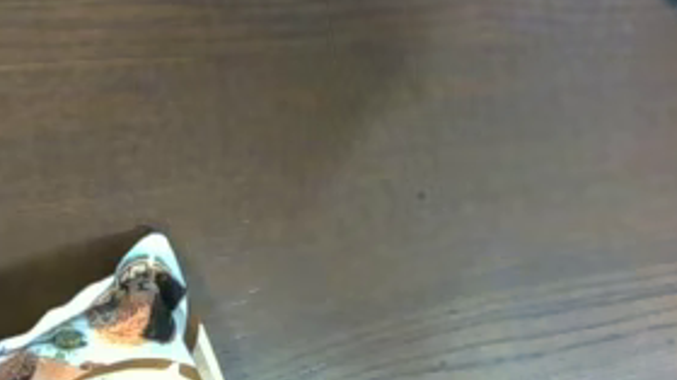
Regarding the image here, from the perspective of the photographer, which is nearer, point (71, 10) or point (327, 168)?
point (71, 10)

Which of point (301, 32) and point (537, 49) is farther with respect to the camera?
point (537, 49)

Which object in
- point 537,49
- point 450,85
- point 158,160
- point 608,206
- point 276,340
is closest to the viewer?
point 158,160

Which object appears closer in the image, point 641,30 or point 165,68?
point 165,68

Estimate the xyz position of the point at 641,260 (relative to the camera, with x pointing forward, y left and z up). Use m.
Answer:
(0.470, -0.161, -0.038)

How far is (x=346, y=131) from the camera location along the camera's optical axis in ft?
1.205

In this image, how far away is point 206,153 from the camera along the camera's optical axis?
0.331 metres

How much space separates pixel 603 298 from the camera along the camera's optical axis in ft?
1.496

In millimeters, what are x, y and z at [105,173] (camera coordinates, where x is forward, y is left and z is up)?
(307, 94, 7)

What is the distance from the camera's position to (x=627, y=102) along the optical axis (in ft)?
1.512

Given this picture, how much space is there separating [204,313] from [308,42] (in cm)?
12.8

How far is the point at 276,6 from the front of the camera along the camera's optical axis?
1.137 ft

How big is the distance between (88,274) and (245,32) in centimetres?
12.3

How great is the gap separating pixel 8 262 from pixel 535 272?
26.7 cm

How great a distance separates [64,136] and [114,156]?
0.073 ft

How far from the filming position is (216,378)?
321 mm

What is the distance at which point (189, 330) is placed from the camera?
31.8cm

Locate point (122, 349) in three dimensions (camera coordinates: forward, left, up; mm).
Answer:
(293, 83, -62)

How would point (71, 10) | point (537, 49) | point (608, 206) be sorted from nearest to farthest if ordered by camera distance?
1. point (71, 10)
2. point (537, 49)
3. point (608, 206)

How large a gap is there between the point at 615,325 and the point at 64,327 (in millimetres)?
305

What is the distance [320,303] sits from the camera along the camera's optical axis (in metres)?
0.363

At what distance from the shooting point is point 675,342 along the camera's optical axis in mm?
486

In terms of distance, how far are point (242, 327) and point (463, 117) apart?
151mm
